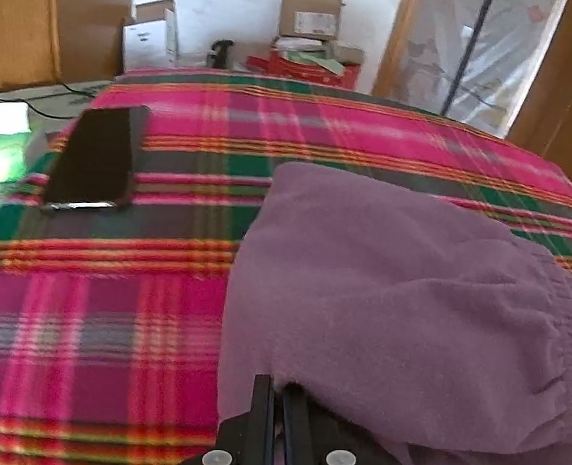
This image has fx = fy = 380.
(1) How far does the plaid cover seen at <88, 322> sit from the phone seen at <100, 157>? Measure in centimetres.
Solution: 16.4
(2) Would you say the phone seen at <100, 157> is behind the plaid cover seen at <88, 322>, depth-wise, from the camera's view?
Solution: Yes
(3) How far away does the spot at pixel <286, 382> sit from the point where this was shot? Measure in centimetres.
Solution: 10.5
(4) closest to cam between the spot at pixel <360, 54> and the spot at pixel <366, 54>?
Solution: spot at pixel <360, 54>
(5) The spot at pixel <209, 16> to the spot at pixel <469, 49>, how far? Measure in centimetres.
Solution: 119.6
